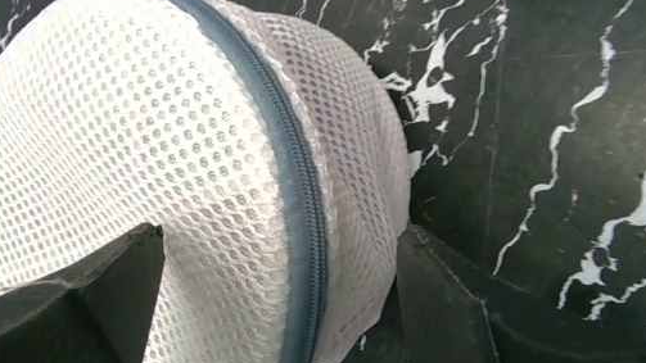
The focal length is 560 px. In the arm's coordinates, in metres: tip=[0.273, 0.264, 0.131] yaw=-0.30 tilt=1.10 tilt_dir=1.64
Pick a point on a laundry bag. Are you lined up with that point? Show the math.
Laundry bag: pixel (174, 109)
Spot straight below the gripper: (276, 235)
Gap right in the picture ~ -0.020 m
Gap up in the picture ~ 0.033 m
Picture right, in the arm's axes = (cos(yaw), sin(yaw)) = (cos(-0.30), sin(-0.30)) = (0.955, -0.296)
Picture up, in the arm's axes = (-sin(yaw), cos(yaw)) = (0.296, 0.955)
Move = gap right * picture right + gap up * picture up = -0.020 * (0.955, -0.296) + 0.033 * (0.296, 0.955) = (-0.009, 0.037) m
New position = tip + move = (0.273, 0.264) + (-0.009, 0.037) = (0.264, 0.301) m
Length of the move = sqrt((-0.009)**2 + 0.037**2) = 0.038 m
Lined up (within 0.02 m)? 0.038 >= 0.02, so no
